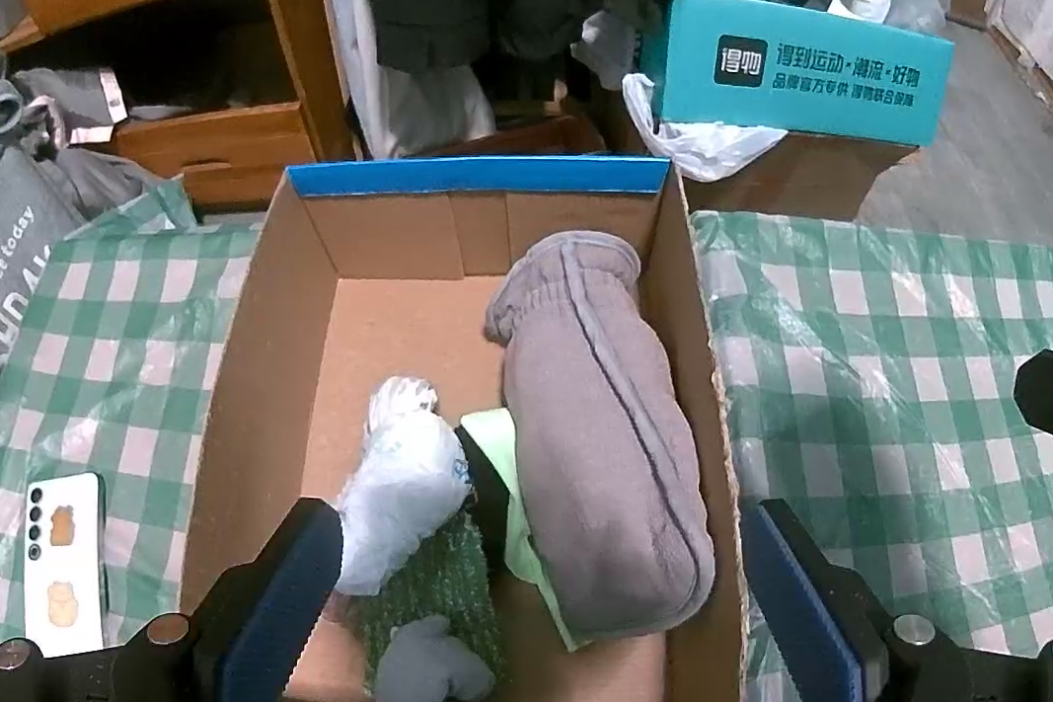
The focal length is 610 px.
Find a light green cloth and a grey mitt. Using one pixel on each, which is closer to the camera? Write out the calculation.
Light green cloth: pixel (490, 430), depth ≈ 31.1 cm
Grey mitt: pixel (605, 452), depth ≈ 27.5 cm
Depths: 27.5 < 31.1
Answer: grey mitt
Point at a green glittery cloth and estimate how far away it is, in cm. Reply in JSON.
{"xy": [441, 578], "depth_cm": 27.2}
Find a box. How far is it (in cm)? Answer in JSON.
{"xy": [737, 60], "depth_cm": 52.2}
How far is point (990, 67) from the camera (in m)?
1.270
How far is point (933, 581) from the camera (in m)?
0.308
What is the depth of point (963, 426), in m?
0.367
